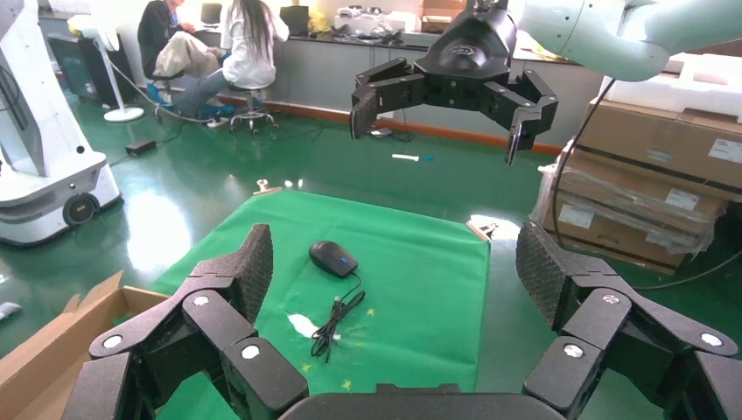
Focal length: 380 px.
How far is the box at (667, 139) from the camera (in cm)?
154.8
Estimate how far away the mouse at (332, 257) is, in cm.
74.7
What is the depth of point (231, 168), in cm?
278.9
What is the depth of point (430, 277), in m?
0.73
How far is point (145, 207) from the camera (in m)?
2.35
